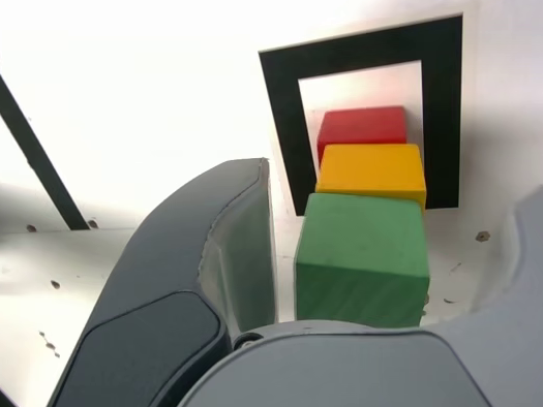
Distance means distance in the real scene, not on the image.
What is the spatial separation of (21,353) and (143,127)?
38.4cm

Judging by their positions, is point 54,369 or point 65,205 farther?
point 54,369

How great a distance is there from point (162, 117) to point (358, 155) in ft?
0.432

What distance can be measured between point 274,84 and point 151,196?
12.4cm

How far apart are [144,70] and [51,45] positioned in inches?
2.33

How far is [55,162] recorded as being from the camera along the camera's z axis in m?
0.285

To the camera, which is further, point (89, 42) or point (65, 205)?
point (65, 205)

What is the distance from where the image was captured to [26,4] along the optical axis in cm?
22.2

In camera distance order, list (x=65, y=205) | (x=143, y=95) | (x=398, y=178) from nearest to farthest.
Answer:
(x=398, y=178) → (x=143, y=95) → (x=65, y=205)

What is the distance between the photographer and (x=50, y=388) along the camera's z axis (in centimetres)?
50.9

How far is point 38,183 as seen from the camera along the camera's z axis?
301 millimetres

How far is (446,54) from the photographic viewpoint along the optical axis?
192 millimetres

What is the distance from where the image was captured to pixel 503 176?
220mm

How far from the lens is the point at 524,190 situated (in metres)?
0.222

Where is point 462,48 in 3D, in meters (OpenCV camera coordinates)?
(0.090, -0.073, 0.189)

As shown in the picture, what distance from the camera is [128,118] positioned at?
25.0 cm

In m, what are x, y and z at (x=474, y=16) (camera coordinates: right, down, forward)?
(0.091, -0.084, 0.180)
